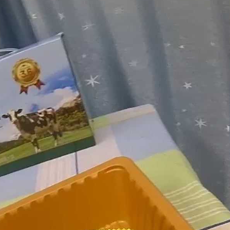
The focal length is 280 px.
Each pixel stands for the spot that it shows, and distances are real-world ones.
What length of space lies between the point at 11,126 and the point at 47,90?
9.3 cm

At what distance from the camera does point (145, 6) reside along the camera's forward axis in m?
0.65

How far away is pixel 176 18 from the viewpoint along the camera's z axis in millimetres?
668

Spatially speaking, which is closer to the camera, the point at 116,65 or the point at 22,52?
the point at 22,52

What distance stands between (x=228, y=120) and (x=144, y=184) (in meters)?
0.57

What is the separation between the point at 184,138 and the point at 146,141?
323 mm

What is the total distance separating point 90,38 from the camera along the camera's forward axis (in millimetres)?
670

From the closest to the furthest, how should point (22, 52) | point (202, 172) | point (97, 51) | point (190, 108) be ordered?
point (22, 52), point (97, 51), point (190, 108), point (202, 172)

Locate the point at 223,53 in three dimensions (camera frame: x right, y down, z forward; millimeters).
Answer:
(273, -168, 697)

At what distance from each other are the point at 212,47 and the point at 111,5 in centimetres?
26.5

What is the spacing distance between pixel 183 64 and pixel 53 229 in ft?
1.77

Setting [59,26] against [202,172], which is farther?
[202,172]

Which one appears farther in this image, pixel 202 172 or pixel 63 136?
pixel 202 172

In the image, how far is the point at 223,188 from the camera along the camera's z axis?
0.85 metres

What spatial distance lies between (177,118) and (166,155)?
34.2cm

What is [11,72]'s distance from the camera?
0.47 m

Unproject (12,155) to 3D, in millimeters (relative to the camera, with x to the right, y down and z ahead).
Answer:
(-189, 69, 510)

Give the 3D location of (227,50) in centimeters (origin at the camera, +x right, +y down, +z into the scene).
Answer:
(28.4, -17.9, 70.1)

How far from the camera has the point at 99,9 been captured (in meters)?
0.65

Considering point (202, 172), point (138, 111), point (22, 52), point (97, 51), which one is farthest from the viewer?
point (202, 172)

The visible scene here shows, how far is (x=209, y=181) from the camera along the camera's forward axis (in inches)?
33.18

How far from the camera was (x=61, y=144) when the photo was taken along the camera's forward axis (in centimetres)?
51.9

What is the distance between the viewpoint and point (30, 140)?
0.51m
